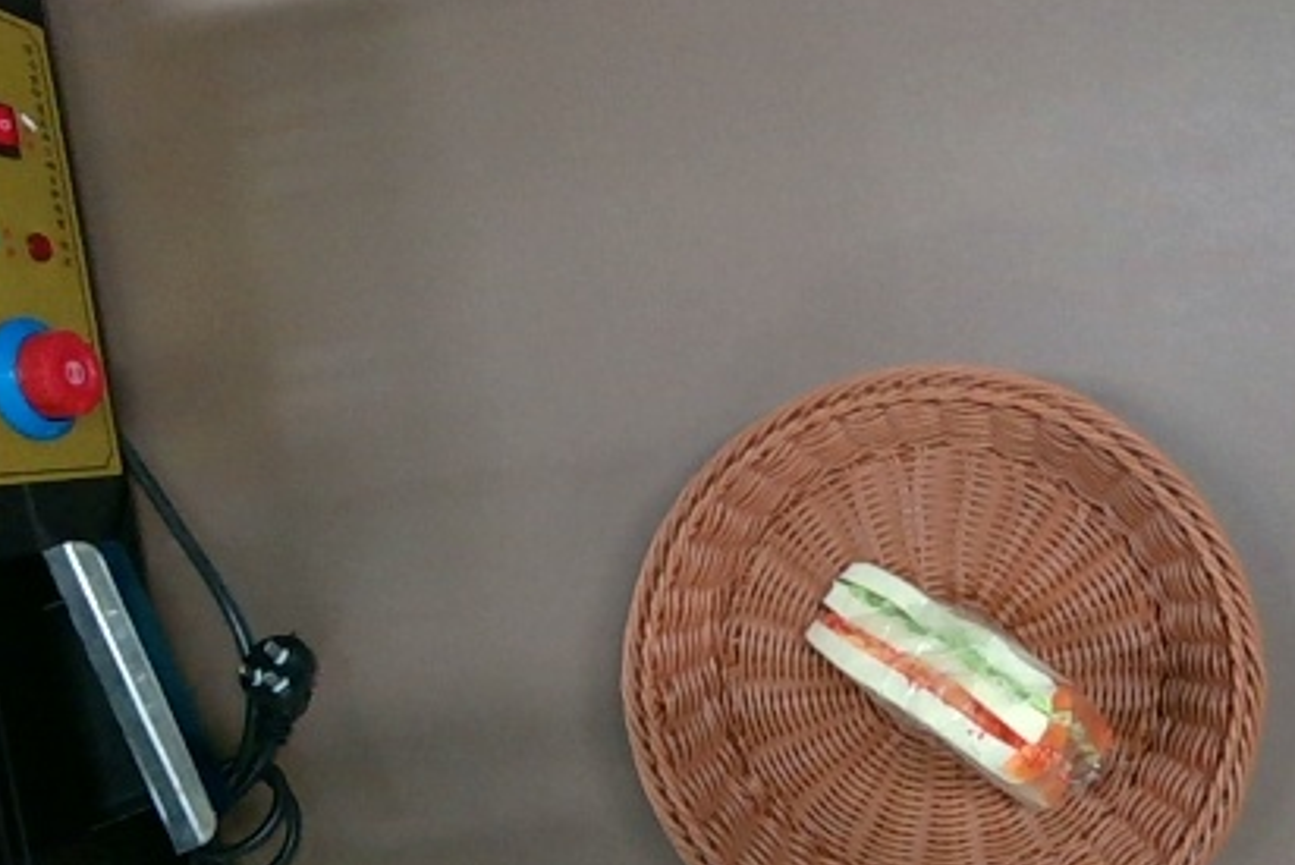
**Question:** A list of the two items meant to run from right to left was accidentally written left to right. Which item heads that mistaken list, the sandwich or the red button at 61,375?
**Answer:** the red button

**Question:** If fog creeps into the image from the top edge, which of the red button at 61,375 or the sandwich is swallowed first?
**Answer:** the red button

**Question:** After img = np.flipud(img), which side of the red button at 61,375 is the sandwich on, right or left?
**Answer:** right

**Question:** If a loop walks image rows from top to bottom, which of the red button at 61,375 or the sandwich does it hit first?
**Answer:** the red button

